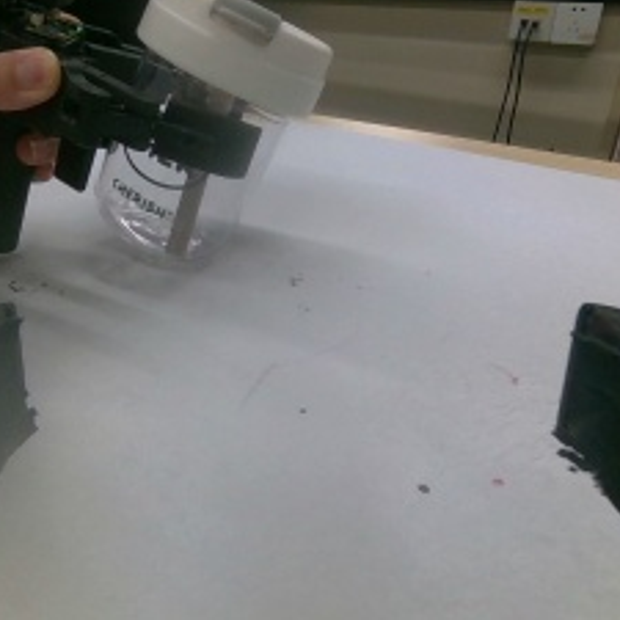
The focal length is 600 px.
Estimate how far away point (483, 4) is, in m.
1.325
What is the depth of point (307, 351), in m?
0.236
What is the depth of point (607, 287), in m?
0.268
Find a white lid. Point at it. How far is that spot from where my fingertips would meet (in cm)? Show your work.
Where the fingertips would meet: pixel (283, 334), depth ~ 11.2 cm
White lid: pixel (213, 34), depth ~ 22.2 cm
Ahead = object depth - fingertip depth = 22.2 - 11.2 = 11.0 cm
Right of the fingertips ~ -1.7 cm
Down from the fingertips ~ -10.3 cm
Straight-line distance = sqrt(ahead**2 + right**2 + down**2) = sqrt(11.0**2 + (-1.7)**2 + (-10.3)**2) = 15.2 cm
